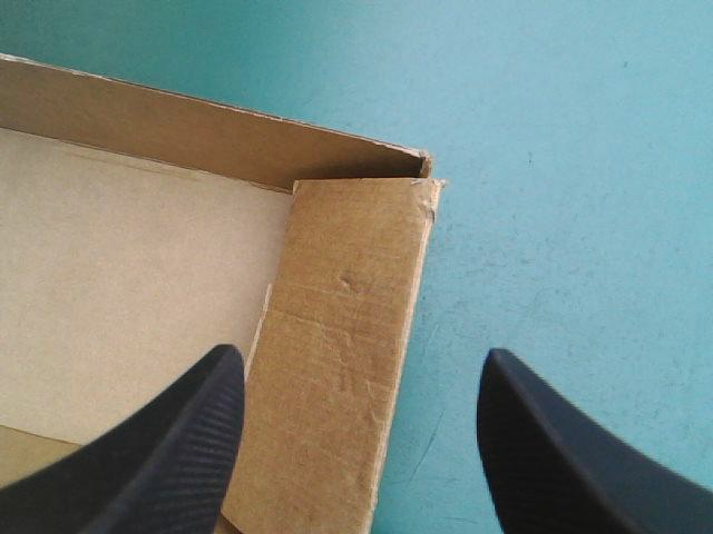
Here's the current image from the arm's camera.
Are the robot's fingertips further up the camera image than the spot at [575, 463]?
yes

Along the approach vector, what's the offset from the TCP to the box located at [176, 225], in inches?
8.8 inches

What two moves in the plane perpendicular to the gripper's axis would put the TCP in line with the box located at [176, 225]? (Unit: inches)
left by 4.5 inches; down by 1.6 inches

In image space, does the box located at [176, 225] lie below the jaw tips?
no

